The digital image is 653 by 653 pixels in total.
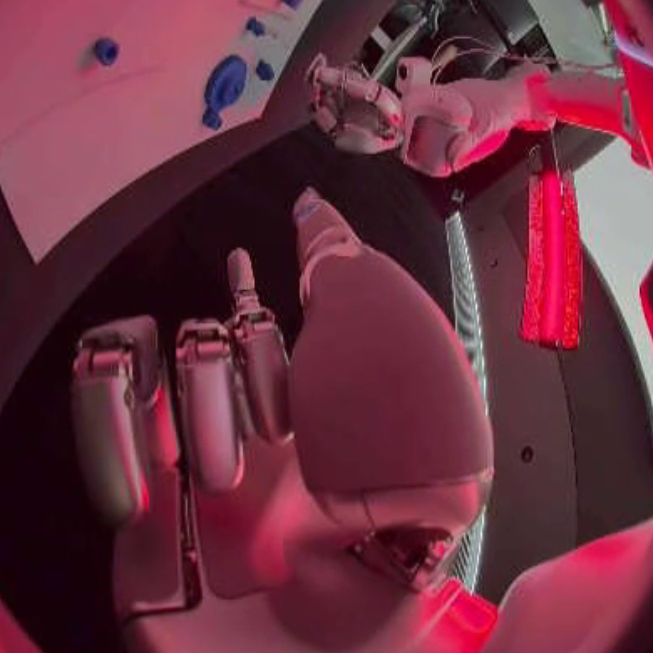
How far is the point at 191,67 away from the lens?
12.6 centimetres

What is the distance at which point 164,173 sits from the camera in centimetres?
21.4

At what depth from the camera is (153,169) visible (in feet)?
0.62

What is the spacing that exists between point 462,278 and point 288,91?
204.0 centimetres

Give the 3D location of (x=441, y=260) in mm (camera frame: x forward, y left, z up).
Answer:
(1958, -1098, 479)

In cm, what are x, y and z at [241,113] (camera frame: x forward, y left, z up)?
(27.1, 12.9, 26.8)

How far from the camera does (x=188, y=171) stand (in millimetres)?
266

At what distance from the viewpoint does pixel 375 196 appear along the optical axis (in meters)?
1.49

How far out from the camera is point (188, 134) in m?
0.20

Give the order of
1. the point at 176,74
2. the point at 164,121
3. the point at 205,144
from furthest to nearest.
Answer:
the point at 205,144 → the point at 164,121 → the point at 176,74

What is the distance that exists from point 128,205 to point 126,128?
10.0cm

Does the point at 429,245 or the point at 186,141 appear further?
the point at 429,245

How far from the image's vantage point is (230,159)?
1.208ft

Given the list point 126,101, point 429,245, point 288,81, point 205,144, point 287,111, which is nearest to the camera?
point 126,101

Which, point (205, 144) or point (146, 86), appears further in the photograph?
point (205, 144)

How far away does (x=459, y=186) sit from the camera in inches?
83.86

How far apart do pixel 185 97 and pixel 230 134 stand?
167 mm

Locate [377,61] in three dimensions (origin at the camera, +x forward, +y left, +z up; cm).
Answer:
(110.9, -40.4, 145.8)

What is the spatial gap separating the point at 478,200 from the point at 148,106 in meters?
3.05

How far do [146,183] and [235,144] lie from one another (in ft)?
0.69

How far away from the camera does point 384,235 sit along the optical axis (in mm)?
1410

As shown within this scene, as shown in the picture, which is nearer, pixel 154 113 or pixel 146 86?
pixel 146 86

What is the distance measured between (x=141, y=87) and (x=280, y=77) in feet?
0.94
